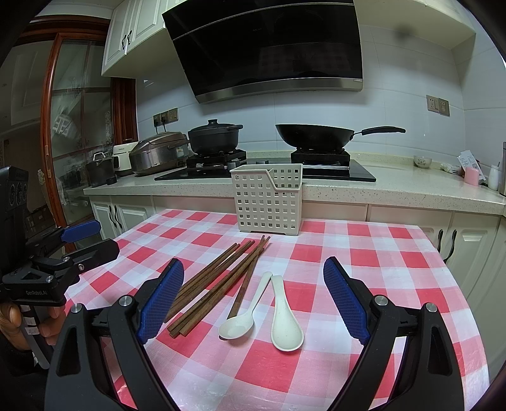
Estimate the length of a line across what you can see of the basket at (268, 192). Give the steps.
Physical size ≈ 14.6 cm
Edges: (234, 198), (301, 199)
Size in the image = sqrt((301 - 234)^2 + (199 - 198)^2) = 67 px
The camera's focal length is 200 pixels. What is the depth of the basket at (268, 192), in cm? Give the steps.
Distance = focal length * physical size / size in the image = 200 * 14.6 / 67 = 43.6 cm
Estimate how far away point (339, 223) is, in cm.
45.8
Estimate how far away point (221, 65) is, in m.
0.79
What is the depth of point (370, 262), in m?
0.30
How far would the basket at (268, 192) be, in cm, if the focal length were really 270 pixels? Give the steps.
Distance = focal length * physical size / size in the image = 270 * 14.6 / 67 = 58.8 cm
